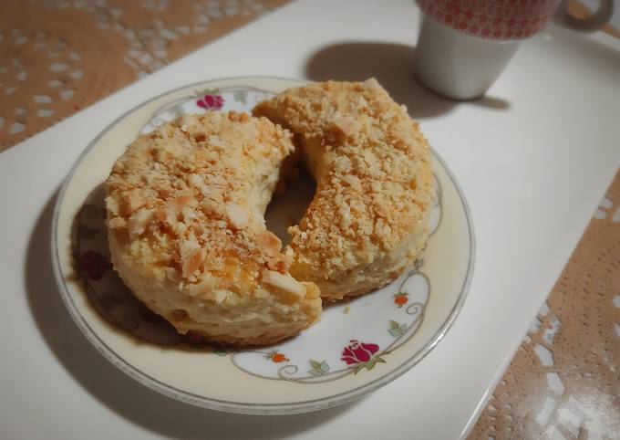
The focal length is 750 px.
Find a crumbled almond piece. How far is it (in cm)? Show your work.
Location: (284, 282)
Edges: (263, 273), (304, 291)
Size in pixels = √((304 − 263)² + (291 − 273)²) = 45 px
Actual size ≈ 1.5 cm
Depth = focal length × actual size ÷ size in pixels = 750 × 1.5 ÷ 45 = 25.0 cm
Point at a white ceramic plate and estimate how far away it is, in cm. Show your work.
Location: (285, 365)
Edges: (56, 241), (442, 336)
Size in pixels = √((442 − 56)² + (336 − 241)²) = 398 px
Actual size ≈ 14.2 cm
Depth = focal length × actual size ÷ size in pixels = 750 × 14.2 ÷ 398 = 26.8 cm
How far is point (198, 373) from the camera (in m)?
0.25
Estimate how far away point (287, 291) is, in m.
0.25
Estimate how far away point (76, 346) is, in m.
0.27
